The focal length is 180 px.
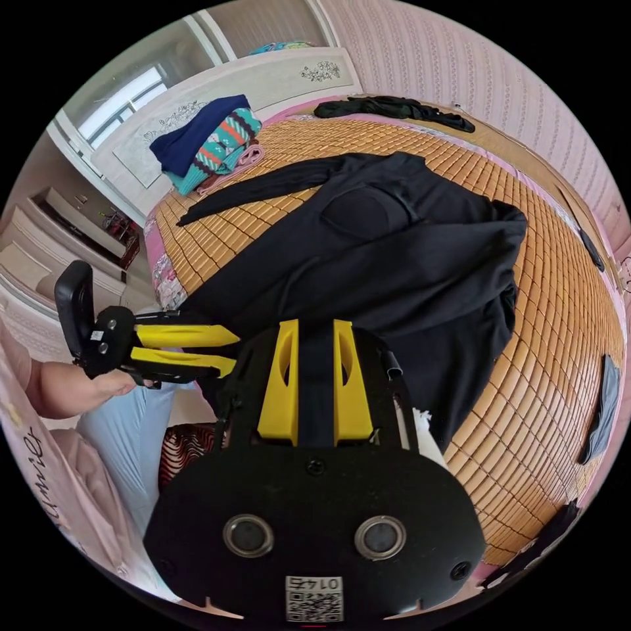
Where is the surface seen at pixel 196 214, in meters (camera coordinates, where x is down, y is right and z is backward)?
(-0.308, -0.347, -0.416)

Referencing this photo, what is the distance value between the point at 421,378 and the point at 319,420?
13.1 cm

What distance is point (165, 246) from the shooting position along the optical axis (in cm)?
43.6

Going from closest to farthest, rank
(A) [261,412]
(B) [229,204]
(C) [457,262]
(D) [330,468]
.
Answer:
(D) [330,468], (A) [261,412], (C) [457,262], (B) [229,204]

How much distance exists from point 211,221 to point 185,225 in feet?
0.469

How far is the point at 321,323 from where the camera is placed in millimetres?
235

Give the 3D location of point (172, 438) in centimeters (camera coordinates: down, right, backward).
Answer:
(27.6, -33.7, -29.7)

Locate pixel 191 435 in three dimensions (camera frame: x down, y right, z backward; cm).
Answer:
(30.2, -32.9, -36.2)

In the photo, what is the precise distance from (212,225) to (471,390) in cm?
59.5

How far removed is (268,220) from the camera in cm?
33.5

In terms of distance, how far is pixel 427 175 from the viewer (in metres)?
0.300

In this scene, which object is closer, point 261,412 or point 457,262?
point 261,412

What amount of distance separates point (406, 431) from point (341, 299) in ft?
0.639

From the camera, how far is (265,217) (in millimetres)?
340

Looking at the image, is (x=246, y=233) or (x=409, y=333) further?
(x=246, y=233)

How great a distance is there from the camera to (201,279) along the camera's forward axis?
0.330 meters

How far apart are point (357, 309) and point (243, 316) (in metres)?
0.167

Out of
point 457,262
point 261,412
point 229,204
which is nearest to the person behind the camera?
point 261,412

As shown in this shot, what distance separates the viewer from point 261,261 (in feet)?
0.956

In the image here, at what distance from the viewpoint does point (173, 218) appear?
1.645ft

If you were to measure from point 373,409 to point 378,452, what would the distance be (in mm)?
20

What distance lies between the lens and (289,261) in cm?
28.0

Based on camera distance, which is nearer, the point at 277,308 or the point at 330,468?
the point at 330,468
